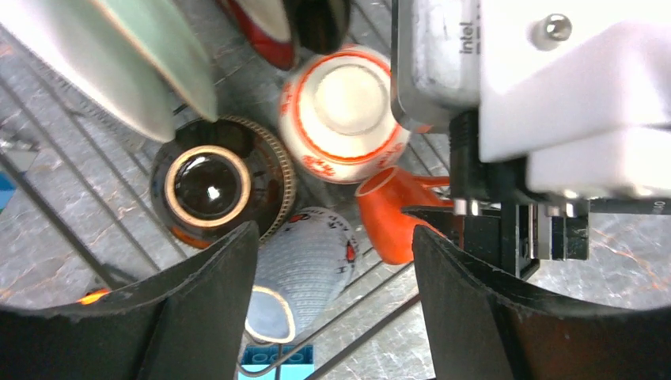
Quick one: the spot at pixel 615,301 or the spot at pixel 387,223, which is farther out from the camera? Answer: the spot at pixel 615,301
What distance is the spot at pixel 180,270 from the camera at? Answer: ~94 millimeters
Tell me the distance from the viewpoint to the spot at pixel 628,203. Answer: ~120 millimeters
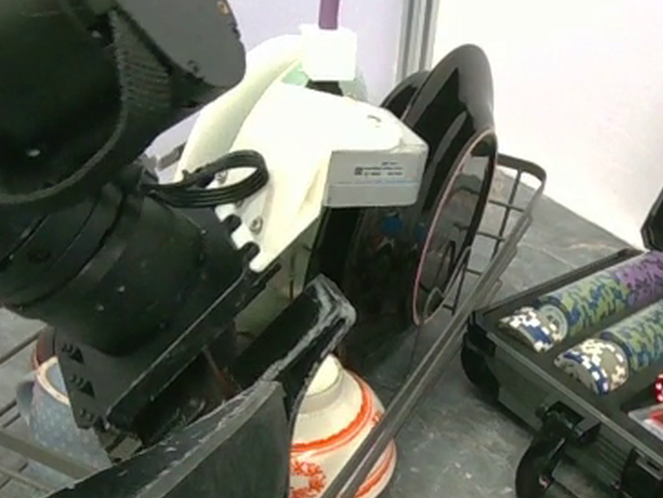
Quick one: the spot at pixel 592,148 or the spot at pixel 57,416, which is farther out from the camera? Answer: the spot at pixel 592,148
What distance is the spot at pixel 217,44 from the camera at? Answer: ~224 millimeters
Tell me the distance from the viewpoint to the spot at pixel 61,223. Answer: ~252 millimeters
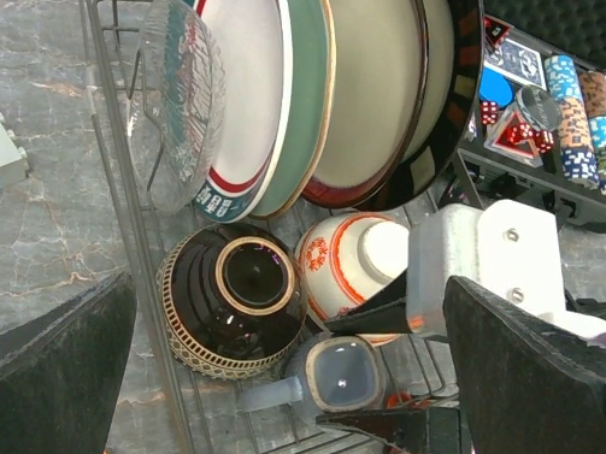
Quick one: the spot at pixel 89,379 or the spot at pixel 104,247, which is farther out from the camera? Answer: the spot at pixel 104,247
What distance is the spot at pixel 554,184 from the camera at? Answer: ~522 millimeters
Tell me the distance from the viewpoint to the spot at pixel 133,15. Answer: ~484 millimeters
